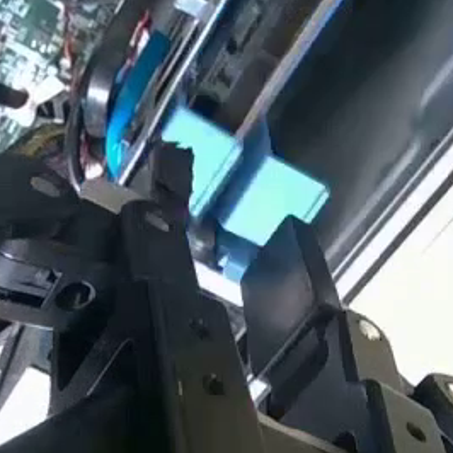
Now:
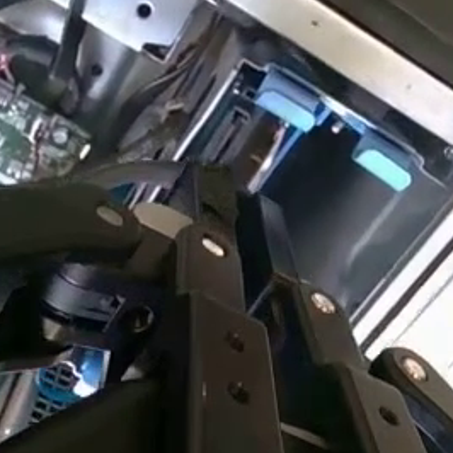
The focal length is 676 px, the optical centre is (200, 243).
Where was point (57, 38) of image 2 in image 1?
out of view
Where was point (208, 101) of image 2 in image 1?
out of view
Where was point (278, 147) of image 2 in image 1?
out of view
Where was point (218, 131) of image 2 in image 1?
out of view
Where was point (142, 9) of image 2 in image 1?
out of view
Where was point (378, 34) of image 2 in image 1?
out of view
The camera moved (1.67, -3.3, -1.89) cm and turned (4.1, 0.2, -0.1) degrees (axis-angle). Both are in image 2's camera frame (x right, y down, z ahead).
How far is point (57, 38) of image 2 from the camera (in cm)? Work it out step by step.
Match in image 1: out of view, so can't triangulate
Depth by eye ≈ 30.8 cm
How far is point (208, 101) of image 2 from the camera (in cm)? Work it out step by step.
Match in image 1: out of view, so can't triangulate
Depth by eye ≈ 18.3 cm
